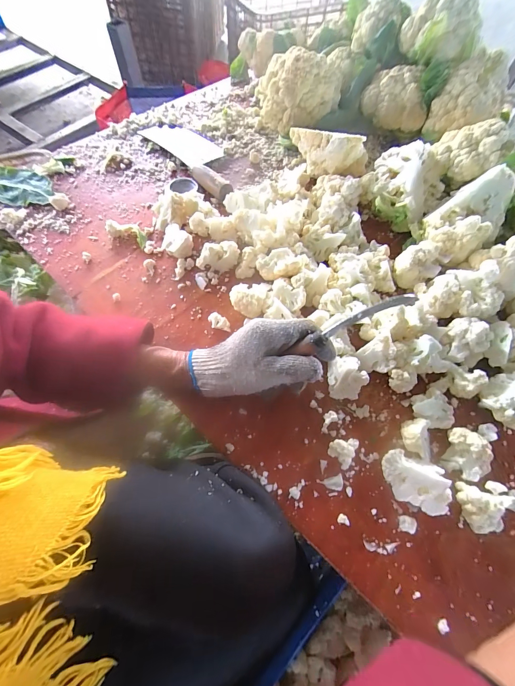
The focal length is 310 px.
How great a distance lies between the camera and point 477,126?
1.498 ft

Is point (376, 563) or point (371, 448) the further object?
point (371, 448)

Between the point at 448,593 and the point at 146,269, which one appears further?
the point at 146,269

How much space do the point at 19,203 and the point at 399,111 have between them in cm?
65.4

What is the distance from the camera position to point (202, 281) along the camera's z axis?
42.2cm

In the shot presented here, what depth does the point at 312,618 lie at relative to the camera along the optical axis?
0.340 metres

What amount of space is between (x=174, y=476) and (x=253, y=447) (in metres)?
0.089

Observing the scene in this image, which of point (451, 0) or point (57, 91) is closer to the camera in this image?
point (451, 0)

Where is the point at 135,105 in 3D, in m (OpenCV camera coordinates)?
(-0.316, -0.616, 0.795)

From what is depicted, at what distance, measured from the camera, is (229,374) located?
297 mm

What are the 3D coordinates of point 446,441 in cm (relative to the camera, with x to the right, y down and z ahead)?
(21.0, 11.0, 34.1)

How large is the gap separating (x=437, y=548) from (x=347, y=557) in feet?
0.295

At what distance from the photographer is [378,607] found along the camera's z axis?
0.904 ft

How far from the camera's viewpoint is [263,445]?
332mm

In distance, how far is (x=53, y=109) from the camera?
1314 millimetres

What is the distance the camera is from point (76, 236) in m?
0.461

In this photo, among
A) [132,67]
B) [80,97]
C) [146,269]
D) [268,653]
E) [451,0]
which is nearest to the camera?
[268,653]

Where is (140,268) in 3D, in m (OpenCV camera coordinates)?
(-0.164, -0.105, 0.432)

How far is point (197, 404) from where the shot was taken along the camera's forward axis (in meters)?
0.341

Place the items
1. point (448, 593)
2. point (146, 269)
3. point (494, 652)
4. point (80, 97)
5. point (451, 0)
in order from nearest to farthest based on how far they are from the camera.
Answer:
point (494, 652) → point (448, 593) → point (146, 269) → point (451, 0) → point (80, 97)

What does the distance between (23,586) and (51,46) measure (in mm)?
2506

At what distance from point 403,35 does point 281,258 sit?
49.5 centimetres

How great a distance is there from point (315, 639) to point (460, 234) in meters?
0.511
